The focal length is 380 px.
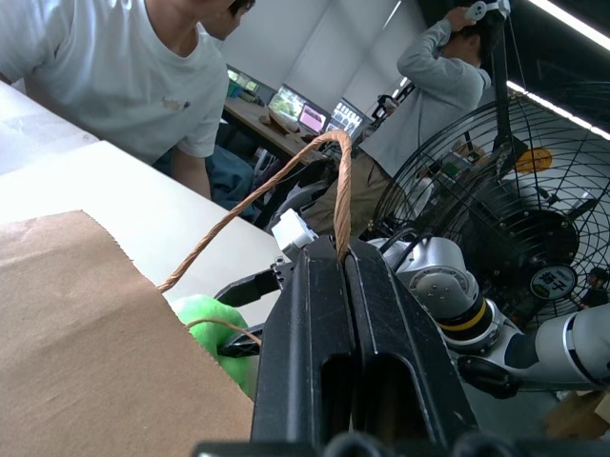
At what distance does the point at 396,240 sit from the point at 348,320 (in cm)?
31.7

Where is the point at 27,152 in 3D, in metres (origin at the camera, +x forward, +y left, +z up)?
(0.467, 0.347, 0.098)

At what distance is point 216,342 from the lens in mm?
293

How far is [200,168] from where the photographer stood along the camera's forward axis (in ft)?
3.100

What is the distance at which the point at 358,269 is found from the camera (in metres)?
0.074

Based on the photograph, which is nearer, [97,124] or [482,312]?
[482,312]

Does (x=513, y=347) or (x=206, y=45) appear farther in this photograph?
(x=206, y=45)

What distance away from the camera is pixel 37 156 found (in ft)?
1.549

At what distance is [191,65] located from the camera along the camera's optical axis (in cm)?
77.7

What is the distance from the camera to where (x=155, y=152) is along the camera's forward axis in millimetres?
865

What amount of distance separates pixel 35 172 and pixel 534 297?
69.1 centimetres

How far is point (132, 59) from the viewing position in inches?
27.92

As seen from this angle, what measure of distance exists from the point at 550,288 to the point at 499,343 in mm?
250

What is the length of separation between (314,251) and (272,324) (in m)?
0.020

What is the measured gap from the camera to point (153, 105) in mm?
783

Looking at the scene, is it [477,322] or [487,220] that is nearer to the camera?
[477,322]

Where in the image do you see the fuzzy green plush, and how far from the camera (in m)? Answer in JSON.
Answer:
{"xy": [214, 325], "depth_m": 0.292}

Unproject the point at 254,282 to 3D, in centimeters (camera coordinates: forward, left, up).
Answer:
(33.4, 4.4, -4.6)
